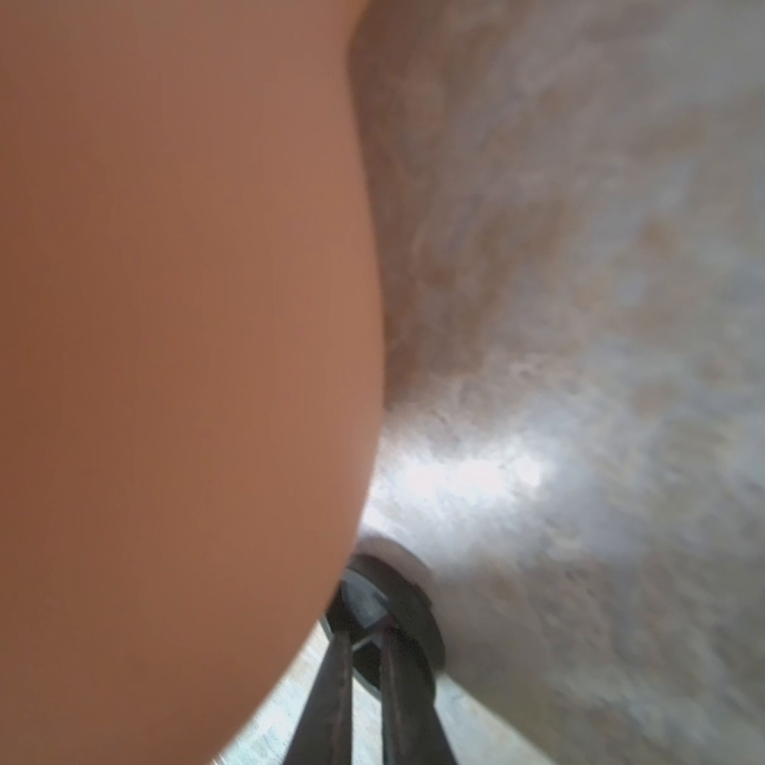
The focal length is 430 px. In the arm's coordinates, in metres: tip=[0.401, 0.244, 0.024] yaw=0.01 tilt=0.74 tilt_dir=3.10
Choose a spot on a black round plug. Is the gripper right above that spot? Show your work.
Black round plug: pixel (412, 610)
Going straight down, the gripper lands at: (368, 650)
Error right in the picture ≈ 0.008 m
Error up in the picture ≈ 0.013 m
Picture right, in the arm's axes = (cos(yaw), sin(yaw)) = (cos(0.01), sin(0.01)) = (1.000, 0.010)
Picture up, in the arm's axes = (-sin(yaw), cos(yaw)) = (-0.010, 1.000)
Move = error right * picture right + error up * picture up = 0.008 * (1.000, 0.010) + 0.013 * (-0.010, 1.000) = (0.008, 0.013) m
Target = tip + move = (0.401, 0.244) + (0.008, 0.013) = (0.409, 0.257) m
Length of the move = sqrt(0.008^2 + 0.013^2) = 0.015 m
Lined up (within 0.02 m)? 0.015 < 0.02, so yes
